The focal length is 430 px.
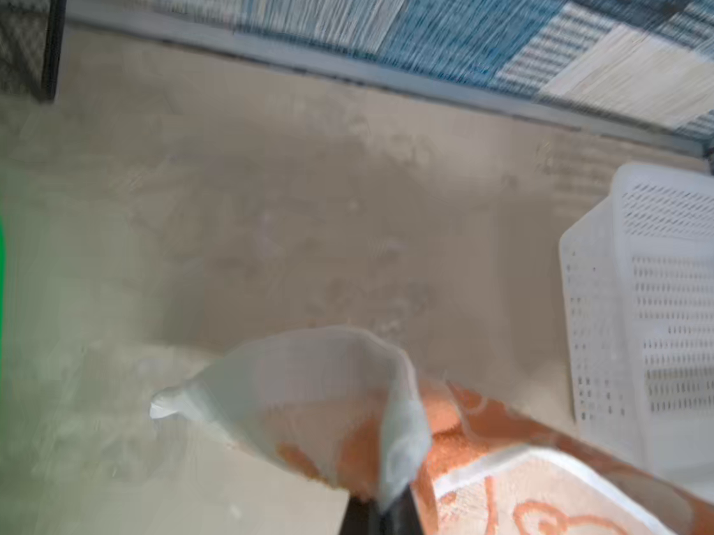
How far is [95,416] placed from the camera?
0.29 meters

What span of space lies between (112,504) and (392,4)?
1.367ft

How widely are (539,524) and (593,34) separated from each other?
1.425ft

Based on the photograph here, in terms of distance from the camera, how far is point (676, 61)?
0.45 m

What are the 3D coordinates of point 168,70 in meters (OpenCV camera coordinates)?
(-0.147, -0.146, 0.347)

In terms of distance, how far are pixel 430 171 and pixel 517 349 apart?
0.19 metres

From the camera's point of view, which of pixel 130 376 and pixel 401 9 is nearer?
pixel 130 376

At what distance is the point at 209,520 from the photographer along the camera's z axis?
30.3cm

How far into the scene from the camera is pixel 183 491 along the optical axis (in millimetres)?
301

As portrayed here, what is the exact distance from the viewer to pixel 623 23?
0.40 metres

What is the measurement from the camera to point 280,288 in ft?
1.14

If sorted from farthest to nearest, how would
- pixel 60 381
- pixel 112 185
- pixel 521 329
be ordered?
pixel 521 329 > pixel 112 185 > pixel 60 381

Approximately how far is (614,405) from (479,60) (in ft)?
1.13

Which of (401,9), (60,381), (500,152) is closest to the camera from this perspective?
(60,381)

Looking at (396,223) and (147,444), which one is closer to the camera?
(147,444)

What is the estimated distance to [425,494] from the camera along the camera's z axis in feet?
0.35

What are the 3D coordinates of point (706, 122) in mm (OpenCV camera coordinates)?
(492, -191, 563)

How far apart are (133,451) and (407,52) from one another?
0.40 m

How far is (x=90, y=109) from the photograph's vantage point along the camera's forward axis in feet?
1.06

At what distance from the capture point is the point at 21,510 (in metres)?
0.27

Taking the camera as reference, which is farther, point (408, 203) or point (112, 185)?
point (408, 203)

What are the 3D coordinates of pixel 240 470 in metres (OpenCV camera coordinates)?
(-0.082, 0.135, 0.315)

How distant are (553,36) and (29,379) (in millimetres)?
512
